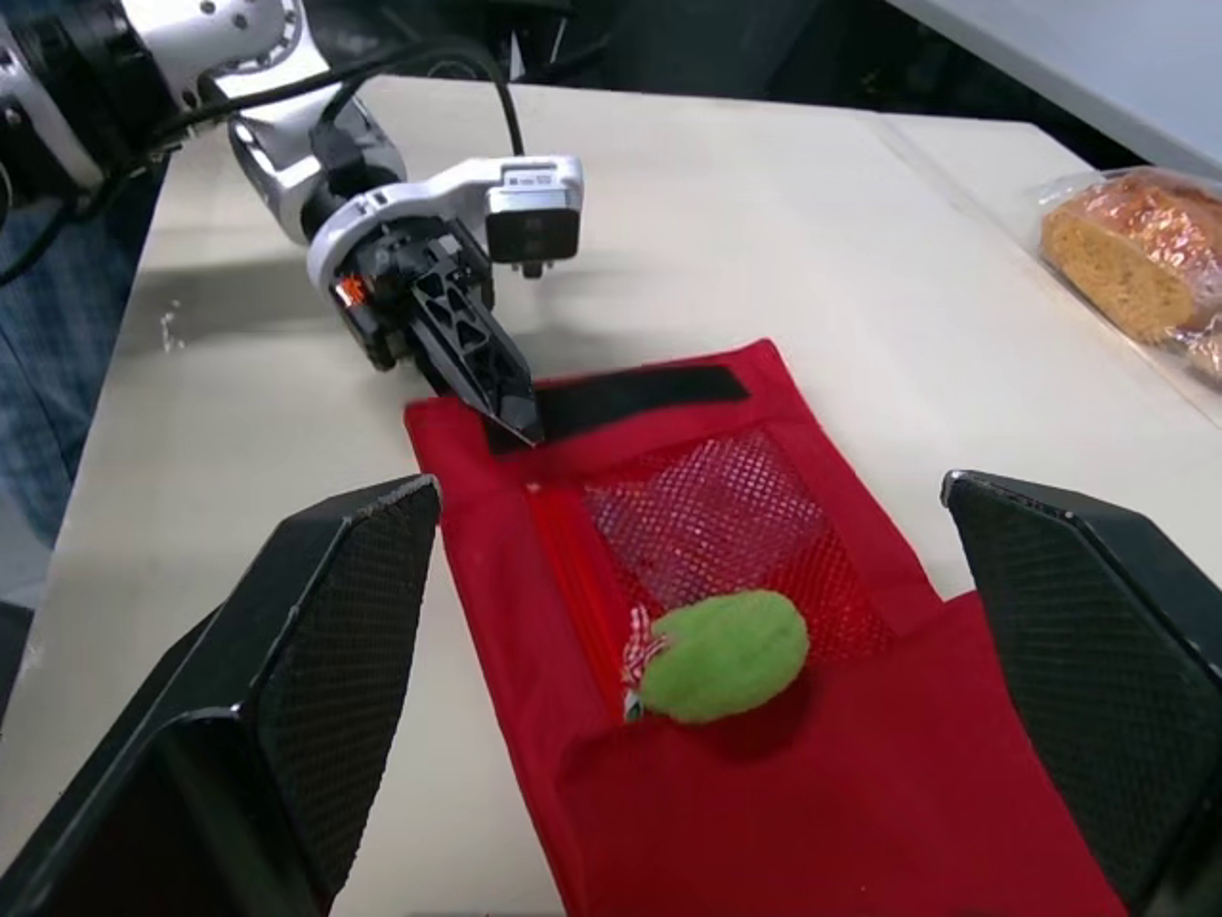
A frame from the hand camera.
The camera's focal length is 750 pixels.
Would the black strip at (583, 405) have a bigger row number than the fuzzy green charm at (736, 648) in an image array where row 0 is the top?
No
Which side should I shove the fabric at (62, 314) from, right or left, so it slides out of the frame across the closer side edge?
Right
